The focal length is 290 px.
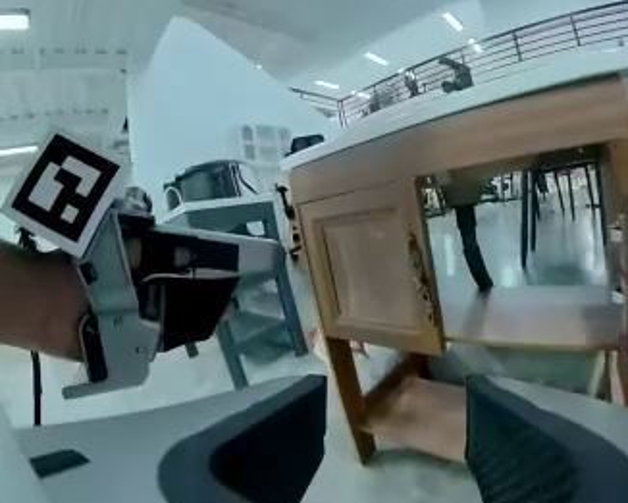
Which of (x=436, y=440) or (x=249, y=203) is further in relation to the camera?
(x=249, y=203)

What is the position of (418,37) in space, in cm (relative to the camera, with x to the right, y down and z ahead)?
(223.6, -517.9, 564.2)

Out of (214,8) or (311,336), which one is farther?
(214,8)

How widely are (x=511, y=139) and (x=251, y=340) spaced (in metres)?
1.230

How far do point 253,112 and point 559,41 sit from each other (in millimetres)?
5827

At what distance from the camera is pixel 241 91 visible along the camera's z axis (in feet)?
13.910

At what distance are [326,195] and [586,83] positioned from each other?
0.441 meters

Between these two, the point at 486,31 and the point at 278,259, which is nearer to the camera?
the point at 278,259

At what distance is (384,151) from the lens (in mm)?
421

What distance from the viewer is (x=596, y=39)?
283.1cm

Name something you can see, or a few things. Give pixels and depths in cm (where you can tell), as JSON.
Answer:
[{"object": "cabinet", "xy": [451, 255]}, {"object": "wooden shelf", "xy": [536, 320], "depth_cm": 37.6}]

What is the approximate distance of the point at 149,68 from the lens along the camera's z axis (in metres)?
2.995

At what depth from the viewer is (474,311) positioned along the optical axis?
0.481 m

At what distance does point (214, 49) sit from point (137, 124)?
1.956 metres

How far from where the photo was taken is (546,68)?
220 millimetres

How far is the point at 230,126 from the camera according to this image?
406.7 centimetres

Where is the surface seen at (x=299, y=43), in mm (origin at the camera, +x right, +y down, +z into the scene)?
(-670, -5552, 6970)

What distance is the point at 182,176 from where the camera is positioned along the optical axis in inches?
116.00
